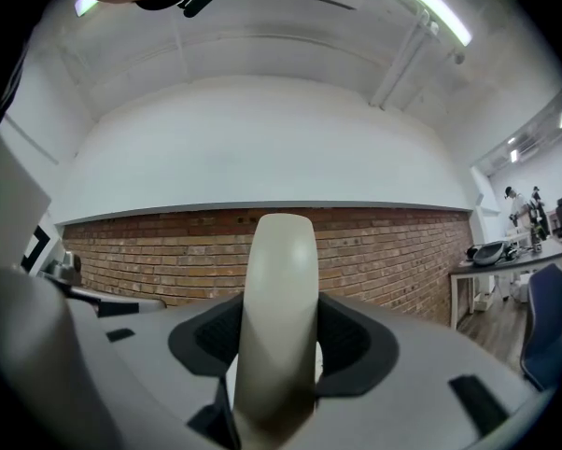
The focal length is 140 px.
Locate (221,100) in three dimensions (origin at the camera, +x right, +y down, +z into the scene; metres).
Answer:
(-0.521, -1.093, 0.942)

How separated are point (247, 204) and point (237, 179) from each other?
0.15 metres

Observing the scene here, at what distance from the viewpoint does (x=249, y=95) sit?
1006mm

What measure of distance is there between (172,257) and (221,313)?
2.991ft

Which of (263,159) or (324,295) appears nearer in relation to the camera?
(324,295)

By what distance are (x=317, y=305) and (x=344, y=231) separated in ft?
2.86

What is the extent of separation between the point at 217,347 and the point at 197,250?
0.82 m

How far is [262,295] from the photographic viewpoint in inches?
3.52

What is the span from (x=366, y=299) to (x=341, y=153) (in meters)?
1.00

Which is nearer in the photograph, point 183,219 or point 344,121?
point 183,219

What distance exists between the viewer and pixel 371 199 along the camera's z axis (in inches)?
31.81

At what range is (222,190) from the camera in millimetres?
712

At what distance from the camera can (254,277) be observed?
98mm

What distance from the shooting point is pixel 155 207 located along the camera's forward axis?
649 mm

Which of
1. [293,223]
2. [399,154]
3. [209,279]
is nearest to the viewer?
[293,223]

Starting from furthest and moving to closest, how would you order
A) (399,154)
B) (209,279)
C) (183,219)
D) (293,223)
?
(399,154) > (183,219) > (209,279) > (293,223)

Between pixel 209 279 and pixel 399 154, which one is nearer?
pixel 209 279

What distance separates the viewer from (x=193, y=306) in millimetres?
70

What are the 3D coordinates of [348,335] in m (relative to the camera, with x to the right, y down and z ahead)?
(0.038, 0.062, 0.062)

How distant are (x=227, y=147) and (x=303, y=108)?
2.603ft

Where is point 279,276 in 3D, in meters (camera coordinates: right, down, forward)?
(-0.001, 0.036, 0.096)

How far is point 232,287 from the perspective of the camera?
2.345 ft

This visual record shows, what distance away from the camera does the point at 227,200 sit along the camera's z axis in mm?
700
